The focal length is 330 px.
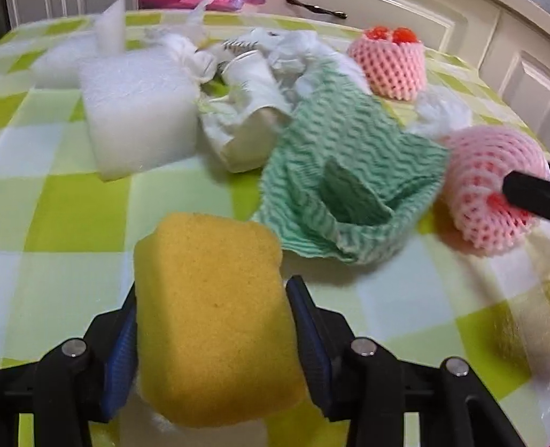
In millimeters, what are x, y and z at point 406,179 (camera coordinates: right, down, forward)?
(72, -22, 169)

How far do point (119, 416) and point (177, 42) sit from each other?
24.0 centimetres

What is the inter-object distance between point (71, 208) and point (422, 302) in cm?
19.7

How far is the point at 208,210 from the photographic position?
6.82 inches

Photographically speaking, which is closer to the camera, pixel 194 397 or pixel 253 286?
pixel 194 397

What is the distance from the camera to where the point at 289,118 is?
0.540 ft

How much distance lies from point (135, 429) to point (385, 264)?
146 millimetres

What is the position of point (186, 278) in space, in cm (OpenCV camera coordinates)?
(-2.4, 1.5, 8.8)

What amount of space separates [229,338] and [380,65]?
295 mm

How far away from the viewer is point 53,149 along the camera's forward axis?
17.8 centimetres

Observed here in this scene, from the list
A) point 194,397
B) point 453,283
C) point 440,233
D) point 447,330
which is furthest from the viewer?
point 440,233

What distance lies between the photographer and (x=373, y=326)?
150mm

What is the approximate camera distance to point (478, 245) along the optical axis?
191mm

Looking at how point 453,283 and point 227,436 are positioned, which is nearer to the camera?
point 227,436

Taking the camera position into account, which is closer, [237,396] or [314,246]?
[237,396]

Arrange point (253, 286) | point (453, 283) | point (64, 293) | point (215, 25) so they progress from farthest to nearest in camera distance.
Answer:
point (215, 25) → point (453, 283) → point (64, 293) → point (253, 286)

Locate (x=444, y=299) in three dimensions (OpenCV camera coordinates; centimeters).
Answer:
(9.8, 4.4, 16.8)

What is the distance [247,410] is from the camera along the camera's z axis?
0.265 feet

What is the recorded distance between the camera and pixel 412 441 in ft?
0.379

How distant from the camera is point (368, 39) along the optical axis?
28.5 cm

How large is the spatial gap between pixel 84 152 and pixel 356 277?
0.180 meters

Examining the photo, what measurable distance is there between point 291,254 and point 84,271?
10.2 centimetres

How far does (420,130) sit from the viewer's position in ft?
0.759
